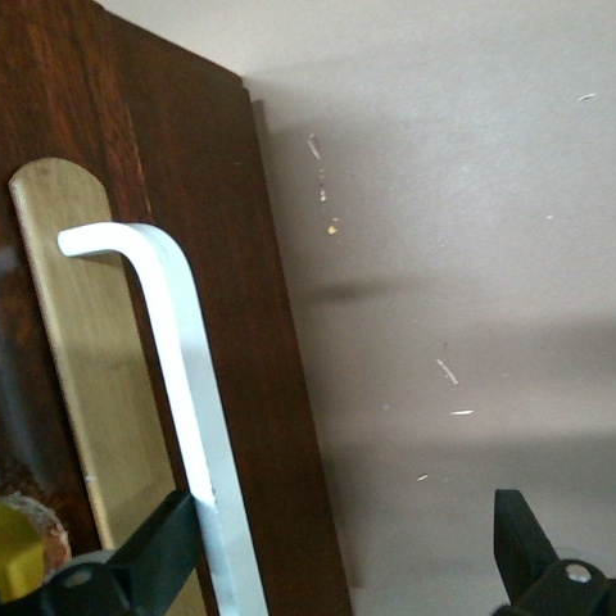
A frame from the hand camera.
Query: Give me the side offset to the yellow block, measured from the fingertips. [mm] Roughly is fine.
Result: Left 91mm.
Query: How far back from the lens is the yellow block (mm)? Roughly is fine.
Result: 134mm.
